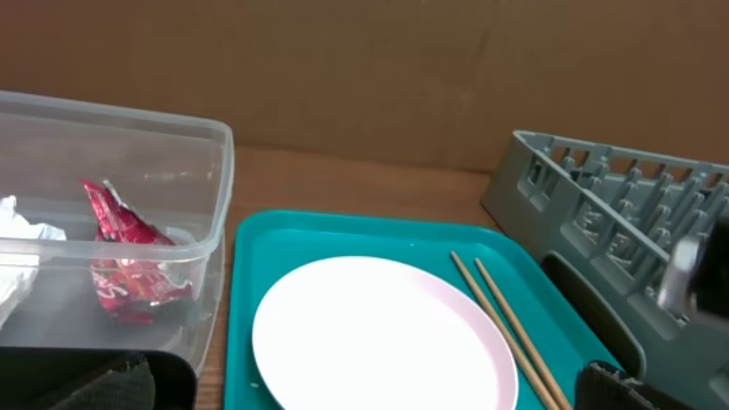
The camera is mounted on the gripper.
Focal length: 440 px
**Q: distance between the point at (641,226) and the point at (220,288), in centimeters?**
55.8 cm

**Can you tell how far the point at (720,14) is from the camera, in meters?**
0.648 m

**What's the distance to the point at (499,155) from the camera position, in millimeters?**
691 mm

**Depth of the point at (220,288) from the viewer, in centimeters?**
33.6 cm

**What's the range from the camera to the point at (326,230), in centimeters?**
44.7 cm

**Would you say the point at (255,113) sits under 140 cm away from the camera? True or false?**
True

